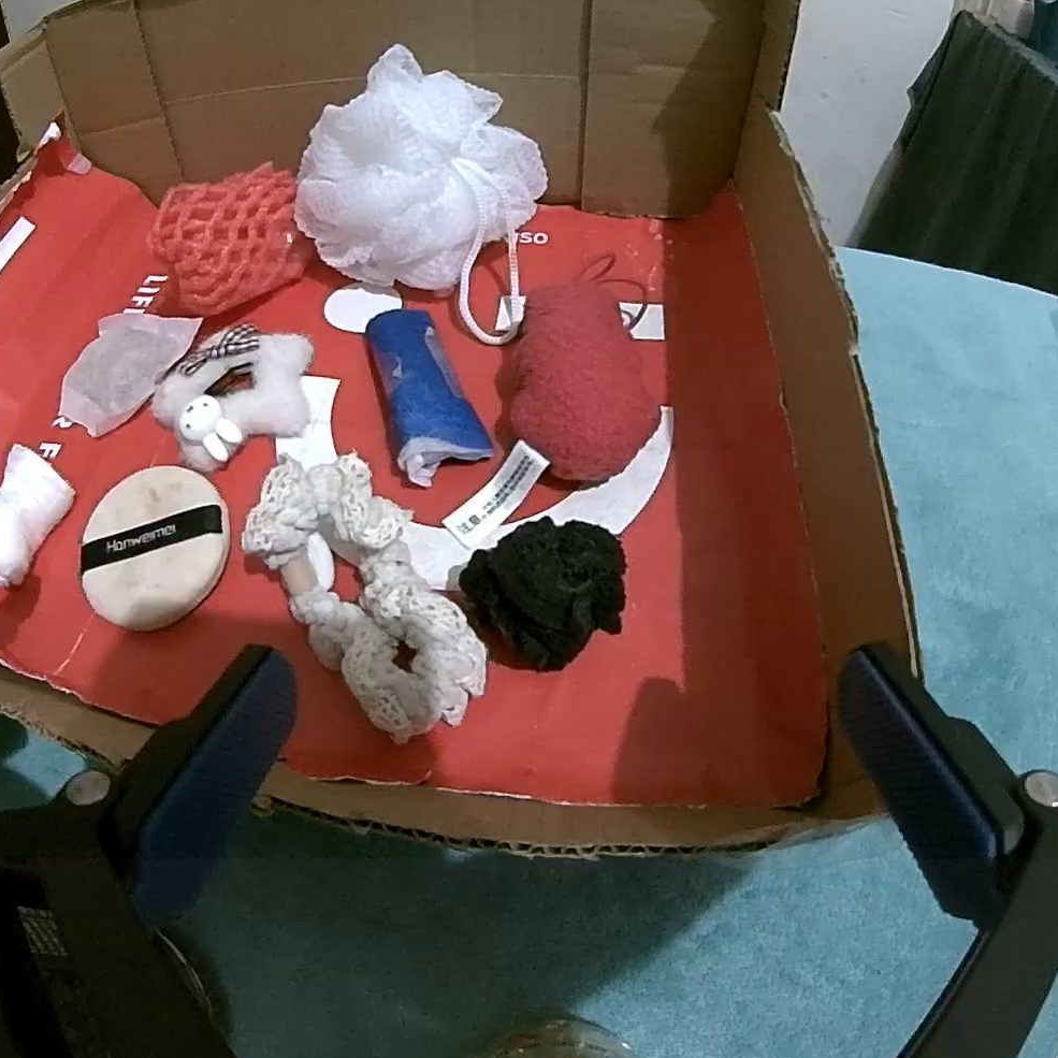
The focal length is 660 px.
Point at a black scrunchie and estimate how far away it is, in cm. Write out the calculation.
Location: (548, 585)
Opposite edges: (488, 626), (622, 551)
Apparent size = sqrt((622 - 488)**2 + (626 - 551)**2) = 154 px
True size ~ 3.7 cm
Depth = focal length * true size / apparent size = 660 * 3.7 / 154 = 15.9 cm
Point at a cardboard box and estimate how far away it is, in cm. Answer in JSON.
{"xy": [637, 52], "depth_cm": 22.9}
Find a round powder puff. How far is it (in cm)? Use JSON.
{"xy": [154, 547], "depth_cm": 16.9}
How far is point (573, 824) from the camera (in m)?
0.124
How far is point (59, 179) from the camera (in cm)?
25.1
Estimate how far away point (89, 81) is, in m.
0.229
